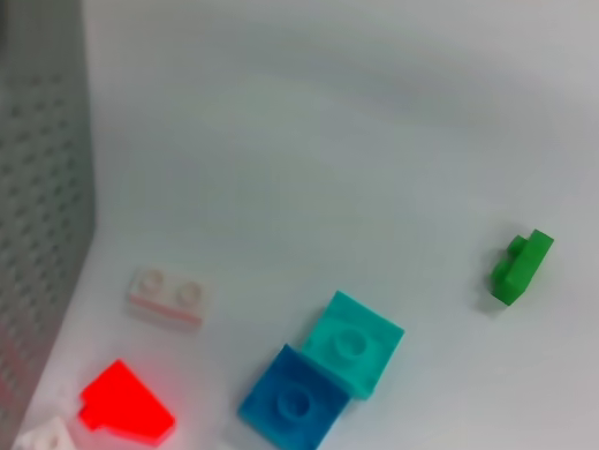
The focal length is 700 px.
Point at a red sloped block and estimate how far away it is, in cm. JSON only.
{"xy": [120, 405], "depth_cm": 25.5}
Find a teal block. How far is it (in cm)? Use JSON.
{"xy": [353, 342], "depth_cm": 28.1}
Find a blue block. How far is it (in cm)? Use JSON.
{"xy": [294, 405], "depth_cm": 26.7}
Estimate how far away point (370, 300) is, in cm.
30.0
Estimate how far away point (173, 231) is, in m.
0.307
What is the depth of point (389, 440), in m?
0.272
